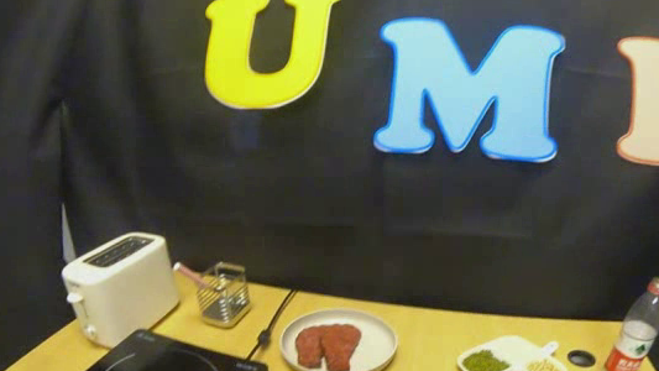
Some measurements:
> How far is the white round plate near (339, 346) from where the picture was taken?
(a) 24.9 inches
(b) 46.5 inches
a
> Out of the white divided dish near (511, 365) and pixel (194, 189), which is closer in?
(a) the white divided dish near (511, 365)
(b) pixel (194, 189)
a
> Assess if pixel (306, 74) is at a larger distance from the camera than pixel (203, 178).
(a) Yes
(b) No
b
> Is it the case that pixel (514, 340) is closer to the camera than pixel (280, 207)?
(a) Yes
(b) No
a
